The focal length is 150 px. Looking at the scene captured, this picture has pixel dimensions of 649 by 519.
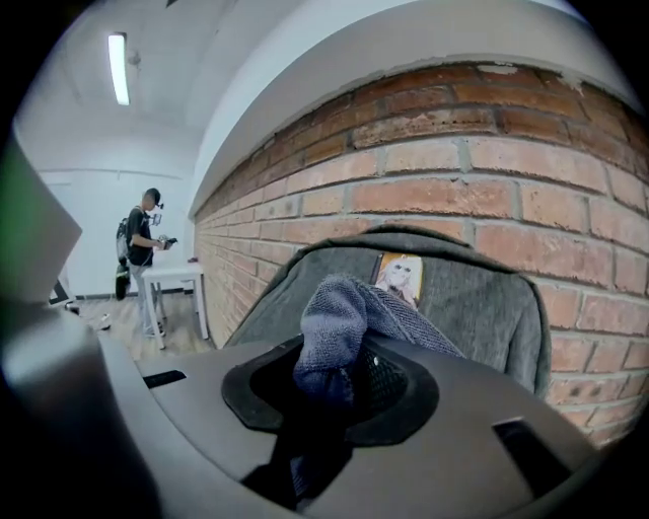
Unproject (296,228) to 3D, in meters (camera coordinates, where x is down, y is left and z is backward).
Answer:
(-0.066, 0.078, -0.333)

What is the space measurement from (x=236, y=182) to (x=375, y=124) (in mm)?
678

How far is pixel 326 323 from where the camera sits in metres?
0.079

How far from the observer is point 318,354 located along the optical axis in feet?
0.231

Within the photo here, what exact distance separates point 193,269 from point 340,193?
6.023ft

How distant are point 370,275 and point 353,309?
63mm

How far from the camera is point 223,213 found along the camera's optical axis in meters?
0.746

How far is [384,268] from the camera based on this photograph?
136mm

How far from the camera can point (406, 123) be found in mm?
177

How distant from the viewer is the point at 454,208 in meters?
0.153

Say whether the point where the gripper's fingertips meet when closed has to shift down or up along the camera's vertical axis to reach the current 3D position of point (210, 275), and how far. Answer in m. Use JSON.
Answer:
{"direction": "down", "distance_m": 0.080}

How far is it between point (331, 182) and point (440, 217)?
195 mm

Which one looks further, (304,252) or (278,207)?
(278,207)

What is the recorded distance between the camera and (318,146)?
289mm

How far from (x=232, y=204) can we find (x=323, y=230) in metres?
0.618

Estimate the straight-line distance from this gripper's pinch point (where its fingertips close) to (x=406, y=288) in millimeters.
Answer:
73

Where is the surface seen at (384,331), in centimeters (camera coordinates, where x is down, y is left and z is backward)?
(4.6, -3.3, -8.7)

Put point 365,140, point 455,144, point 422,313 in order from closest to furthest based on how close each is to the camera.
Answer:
point 422,313 → point 455,144 → point 365,140

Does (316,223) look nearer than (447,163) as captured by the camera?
No

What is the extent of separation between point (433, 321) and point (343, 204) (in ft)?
0.724

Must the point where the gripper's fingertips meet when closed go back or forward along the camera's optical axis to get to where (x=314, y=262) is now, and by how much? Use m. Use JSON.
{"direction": "forward", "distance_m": 0.079}

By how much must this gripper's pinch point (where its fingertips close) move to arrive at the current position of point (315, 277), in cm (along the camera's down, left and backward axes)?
(-3.2, 1.0, -6.1)

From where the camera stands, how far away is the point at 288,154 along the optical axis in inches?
14.00

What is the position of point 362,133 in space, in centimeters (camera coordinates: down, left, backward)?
(-22.1, -5.4, -22.5)

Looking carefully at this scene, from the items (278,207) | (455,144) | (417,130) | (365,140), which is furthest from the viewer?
(278,207)

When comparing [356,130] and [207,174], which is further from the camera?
[207,174]

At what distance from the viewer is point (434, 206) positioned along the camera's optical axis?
0.169m
